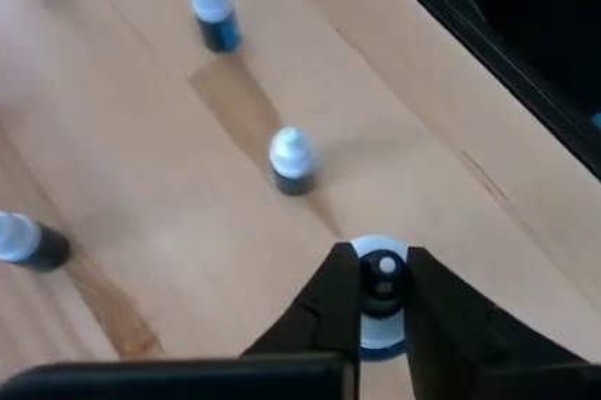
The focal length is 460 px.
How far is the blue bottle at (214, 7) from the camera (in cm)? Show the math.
Real size ≈ 1.7 cm
Endpoints: (196, 13), (230, 2)
Size in the image = sqrt((230 - 196)^2 + (13 - 2)^2) = 36 px
Depth = focal length * real size / size in the image = 460 * 1.7 / 36 = 21.7 cm
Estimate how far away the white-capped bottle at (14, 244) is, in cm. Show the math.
Real size ≈ 1.8 cm
Endpoints: (10, 262), (23, 215)
Size in the image = sqrt((23 - 10)^2 + (262 - 215)^2) = 49 px
Depth = focal length * real size / size in the image = 460 * 1.8 / 49 = 16.9 cm
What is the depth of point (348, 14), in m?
0.256
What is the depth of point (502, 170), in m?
0.230
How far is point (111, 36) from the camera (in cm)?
24.2
